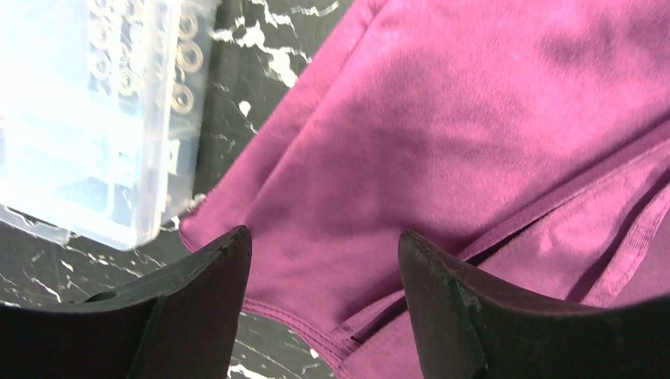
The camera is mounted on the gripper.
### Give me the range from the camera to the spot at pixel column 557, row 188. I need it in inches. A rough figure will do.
Approximately 5 in.

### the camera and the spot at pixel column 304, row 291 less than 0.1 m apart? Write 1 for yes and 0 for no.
0

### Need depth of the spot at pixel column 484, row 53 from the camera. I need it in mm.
126 mm, roughly.

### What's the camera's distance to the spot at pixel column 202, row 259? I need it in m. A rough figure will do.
Estimated at 0.10 m.

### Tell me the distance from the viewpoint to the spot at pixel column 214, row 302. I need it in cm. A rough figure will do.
About 10 cm from the camera.

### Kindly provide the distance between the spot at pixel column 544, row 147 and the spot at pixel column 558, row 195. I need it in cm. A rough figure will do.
It comes to 2 cm.

